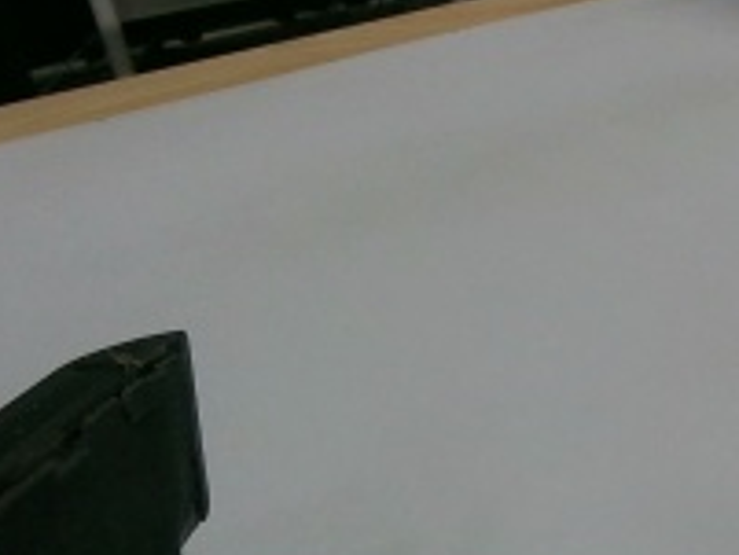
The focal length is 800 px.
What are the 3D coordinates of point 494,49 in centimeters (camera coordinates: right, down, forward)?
(7.2, -12.8, 45.4)

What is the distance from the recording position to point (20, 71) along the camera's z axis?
1.66 meters

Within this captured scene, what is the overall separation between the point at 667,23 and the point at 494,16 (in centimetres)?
12.6

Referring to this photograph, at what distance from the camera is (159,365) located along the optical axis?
8.4 cm

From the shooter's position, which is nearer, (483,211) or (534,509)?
(534,509)

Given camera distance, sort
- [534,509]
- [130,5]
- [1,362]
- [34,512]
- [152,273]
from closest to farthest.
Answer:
[34,512] → [534,509] → [1,362] → [152,273] → [130,5]

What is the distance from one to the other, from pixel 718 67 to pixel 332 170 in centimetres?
21.8

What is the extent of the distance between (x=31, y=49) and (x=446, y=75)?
1.47 metres

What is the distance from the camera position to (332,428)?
0.23 meters

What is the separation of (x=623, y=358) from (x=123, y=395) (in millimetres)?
193

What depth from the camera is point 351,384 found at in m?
0.25

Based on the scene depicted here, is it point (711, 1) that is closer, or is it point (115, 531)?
point (115, 531)

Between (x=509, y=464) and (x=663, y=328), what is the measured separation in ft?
0.25

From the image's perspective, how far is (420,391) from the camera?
0.24 metres

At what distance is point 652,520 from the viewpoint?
7.56 inches

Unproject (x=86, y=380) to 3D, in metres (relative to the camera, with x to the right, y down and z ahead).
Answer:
(-0.026, 0.010, 0.081)

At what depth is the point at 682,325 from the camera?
250 mm

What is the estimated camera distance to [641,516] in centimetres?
19.3

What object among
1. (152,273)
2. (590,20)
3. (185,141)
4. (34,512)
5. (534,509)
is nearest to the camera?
(34,512)

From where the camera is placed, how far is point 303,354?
26.2cm

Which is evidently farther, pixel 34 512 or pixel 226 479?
pixel 226 479

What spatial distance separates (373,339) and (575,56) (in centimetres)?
25.2

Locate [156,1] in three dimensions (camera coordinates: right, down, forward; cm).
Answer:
(-40.4, -53.9, 171.8)
